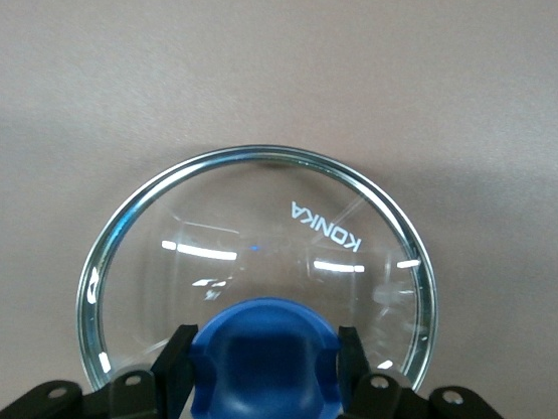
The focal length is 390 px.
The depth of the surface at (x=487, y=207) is two hundred twenty-one millimetres.
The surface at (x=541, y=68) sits two hundred nine millimetres from the camera.
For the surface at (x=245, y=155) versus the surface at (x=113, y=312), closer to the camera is the surface at (x=245, y=155).
